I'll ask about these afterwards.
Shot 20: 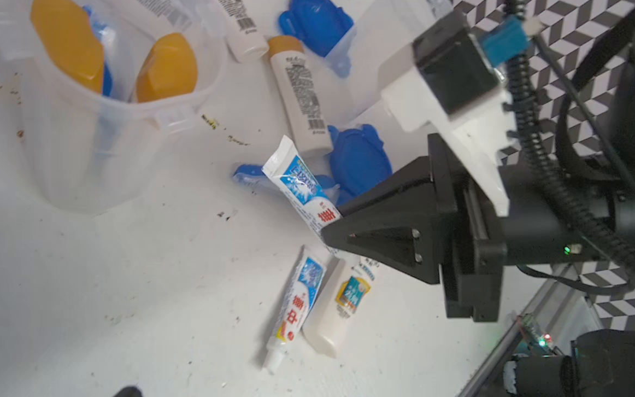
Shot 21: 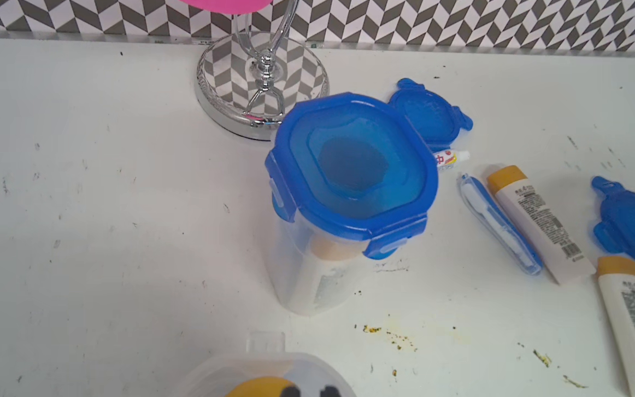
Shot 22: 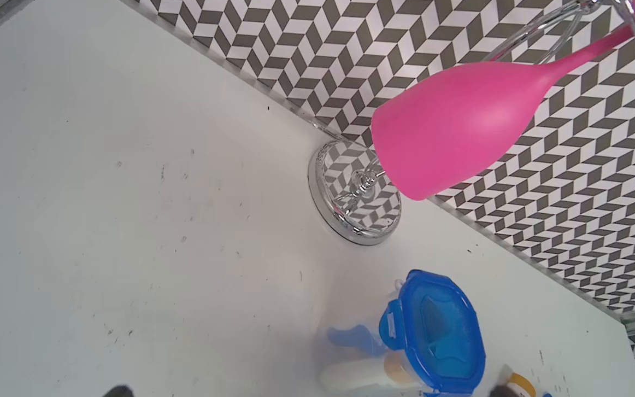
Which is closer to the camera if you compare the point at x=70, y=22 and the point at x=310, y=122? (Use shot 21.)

point at x=310, y=122

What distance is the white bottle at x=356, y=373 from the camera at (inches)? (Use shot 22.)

12.7

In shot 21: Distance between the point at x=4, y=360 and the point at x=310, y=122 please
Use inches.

9.9

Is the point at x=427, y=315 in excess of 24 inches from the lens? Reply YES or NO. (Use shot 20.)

NO

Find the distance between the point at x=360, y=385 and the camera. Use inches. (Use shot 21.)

10.8

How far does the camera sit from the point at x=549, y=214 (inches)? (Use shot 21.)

14.6

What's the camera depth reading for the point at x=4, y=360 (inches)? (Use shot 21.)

9.2

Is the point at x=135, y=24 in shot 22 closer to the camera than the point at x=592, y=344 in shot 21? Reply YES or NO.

NO

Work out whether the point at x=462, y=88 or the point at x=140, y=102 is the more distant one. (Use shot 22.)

point at x=140, y=102

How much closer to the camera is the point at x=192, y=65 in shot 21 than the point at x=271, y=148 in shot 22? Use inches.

2.5

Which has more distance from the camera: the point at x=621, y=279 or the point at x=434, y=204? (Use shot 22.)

point at x=621, y=279

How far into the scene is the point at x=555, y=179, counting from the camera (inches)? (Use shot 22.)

22.8

